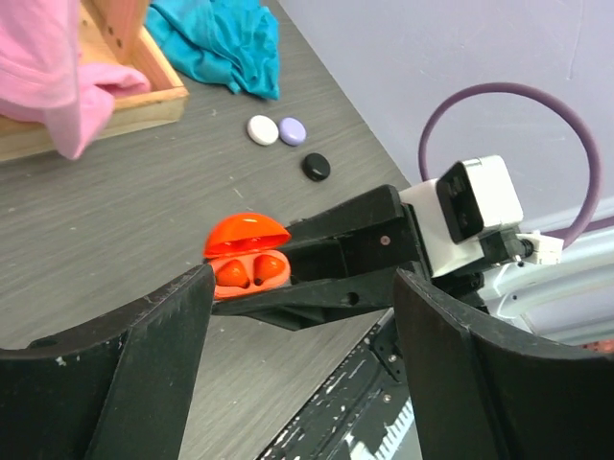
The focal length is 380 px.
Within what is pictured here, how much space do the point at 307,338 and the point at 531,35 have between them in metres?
0.585

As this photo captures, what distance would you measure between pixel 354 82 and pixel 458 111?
22.9cm

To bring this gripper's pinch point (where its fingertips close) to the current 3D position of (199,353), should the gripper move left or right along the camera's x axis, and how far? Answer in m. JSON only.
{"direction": "left", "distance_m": 0.036}

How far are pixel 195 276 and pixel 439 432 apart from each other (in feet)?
0.288

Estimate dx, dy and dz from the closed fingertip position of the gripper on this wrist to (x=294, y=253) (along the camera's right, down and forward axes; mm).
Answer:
(-6, -3, 93)

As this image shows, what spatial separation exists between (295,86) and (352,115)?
136 mm

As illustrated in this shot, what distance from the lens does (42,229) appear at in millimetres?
366

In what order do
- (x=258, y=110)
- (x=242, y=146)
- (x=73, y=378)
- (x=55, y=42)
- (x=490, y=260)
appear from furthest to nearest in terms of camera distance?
(x=258, y=110) > (x=242, y=146) > (x=490, y=260) > (x=55, y=42) > (x=73, y=378)

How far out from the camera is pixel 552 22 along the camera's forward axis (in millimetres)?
571

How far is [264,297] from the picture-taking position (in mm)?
211

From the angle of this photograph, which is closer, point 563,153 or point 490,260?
point 490,260

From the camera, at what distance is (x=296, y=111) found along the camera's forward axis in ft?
2.183

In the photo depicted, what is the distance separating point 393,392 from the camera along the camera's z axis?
1.687 ft

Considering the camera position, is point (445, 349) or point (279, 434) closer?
point (445, 349)

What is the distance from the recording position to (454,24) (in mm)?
651

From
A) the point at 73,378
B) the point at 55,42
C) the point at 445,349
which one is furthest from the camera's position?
the point at 55,42

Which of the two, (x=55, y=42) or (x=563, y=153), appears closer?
(x=55, y=42)

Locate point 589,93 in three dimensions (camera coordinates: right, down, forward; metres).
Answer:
(0.440, -0.215, 0.579)

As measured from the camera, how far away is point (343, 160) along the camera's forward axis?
68.2 cm

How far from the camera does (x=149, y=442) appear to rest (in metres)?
0.090

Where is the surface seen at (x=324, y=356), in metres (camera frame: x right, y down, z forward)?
(0.023, 0.161, 0.484)

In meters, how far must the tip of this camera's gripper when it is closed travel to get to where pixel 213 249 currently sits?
0.057

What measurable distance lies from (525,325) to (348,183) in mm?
484

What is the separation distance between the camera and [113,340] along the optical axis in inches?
2.96

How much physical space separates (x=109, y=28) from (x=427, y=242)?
487 millimetres

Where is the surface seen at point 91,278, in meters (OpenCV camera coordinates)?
(-0.215, 0.047, 0.372)

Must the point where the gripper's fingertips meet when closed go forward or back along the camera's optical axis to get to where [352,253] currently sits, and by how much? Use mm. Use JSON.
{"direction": "forward", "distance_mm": 97}
